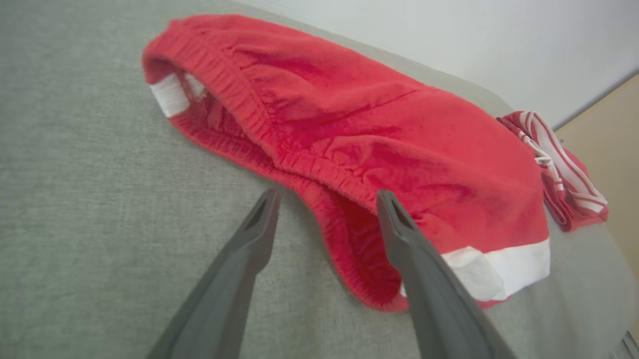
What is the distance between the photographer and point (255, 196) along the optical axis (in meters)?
0.136

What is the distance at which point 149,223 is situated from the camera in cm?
10.8

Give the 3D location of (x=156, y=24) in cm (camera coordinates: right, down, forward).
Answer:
(-12.7, -11.6, 18.4)

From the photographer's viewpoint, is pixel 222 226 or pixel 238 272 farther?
pixel 222 226

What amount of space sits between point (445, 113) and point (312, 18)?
16.86 inches

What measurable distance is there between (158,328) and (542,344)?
0.874ft

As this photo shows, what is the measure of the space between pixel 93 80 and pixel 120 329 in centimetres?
13.3

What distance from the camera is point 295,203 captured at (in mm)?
144

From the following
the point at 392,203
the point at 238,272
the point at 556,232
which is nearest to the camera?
the point at 238,272

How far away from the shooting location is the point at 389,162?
0.447 feet

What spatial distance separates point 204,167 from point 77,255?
0.210 feet

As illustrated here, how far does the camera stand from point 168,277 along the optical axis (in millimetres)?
102

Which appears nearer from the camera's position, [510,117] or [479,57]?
[510,117]

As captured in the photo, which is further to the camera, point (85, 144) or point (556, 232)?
point (556, 232)

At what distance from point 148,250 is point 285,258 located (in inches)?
2.46

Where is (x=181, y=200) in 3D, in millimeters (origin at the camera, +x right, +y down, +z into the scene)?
(-68, 14, 119)

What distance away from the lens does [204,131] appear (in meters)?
0.133

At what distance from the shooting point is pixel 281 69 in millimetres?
124

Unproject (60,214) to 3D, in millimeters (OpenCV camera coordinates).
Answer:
(-109, 18, 96)

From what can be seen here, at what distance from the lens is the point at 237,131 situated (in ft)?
0.433

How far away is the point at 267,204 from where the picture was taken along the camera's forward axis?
9.3 cm

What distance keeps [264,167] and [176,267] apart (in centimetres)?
6.2

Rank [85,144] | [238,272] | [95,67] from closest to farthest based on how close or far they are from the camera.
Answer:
1. [238,272]
2. [85,144]
3. [95,67]
